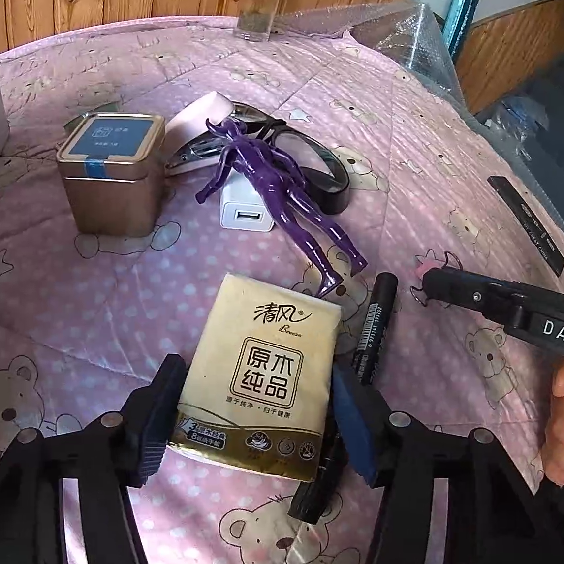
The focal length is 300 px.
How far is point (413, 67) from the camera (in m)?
0.625
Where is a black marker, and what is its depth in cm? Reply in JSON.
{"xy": [311, 500], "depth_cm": 9.5}
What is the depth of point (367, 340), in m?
0.137
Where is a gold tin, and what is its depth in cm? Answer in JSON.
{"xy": [111, 167], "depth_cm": 11.4}
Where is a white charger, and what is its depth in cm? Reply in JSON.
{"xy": [243, 209], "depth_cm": 15.9}
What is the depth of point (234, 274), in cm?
12.2
